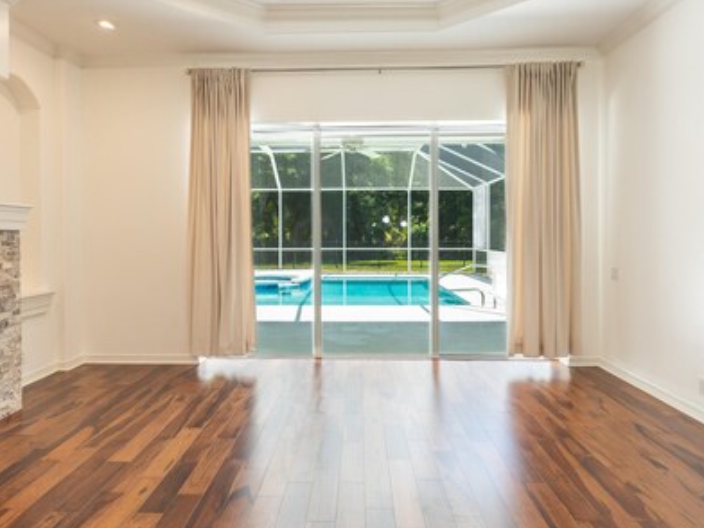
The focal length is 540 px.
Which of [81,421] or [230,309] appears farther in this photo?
[230,309]

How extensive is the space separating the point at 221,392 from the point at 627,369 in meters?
3.24

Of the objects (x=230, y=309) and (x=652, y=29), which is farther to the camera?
(x=230, y=309)

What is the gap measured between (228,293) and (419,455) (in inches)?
96.2

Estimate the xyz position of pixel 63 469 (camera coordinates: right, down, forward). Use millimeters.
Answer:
(-1467, 1038, 2741)

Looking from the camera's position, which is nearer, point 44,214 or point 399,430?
point 399,430

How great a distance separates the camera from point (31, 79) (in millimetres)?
4148

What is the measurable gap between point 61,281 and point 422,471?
356cm

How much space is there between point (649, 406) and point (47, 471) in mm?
3747

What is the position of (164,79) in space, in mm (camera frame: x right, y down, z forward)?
(-1725, -1690, 4773)

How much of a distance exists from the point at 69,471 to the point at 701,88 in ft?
14.1

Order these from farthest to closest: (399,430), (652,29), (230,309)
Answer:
1. (230,309)
2. (652,29)
3. (399,430)

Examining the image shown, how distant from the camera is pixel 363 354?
5172 millimetres

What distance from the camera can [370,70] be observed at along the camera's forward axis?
15.9ft

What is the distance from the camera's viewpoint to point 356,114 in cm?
488

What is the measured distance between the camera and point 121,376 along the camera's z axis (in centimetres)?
450

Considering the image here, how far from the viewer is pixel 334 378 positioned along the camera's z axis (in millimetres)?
4444

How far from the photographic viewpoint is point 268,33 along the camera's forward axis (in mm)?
4247

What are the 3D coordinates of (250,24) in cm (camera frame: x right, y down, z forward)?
(-80, -189, 410)

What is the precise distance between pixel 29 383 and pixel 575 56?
5362 millimetres

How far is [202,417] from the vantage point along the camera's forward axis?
3527mm

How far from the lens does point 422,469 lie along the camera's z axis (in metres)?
2.79

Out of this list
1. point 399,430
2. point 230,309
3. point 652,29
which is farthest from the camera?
point 230,309
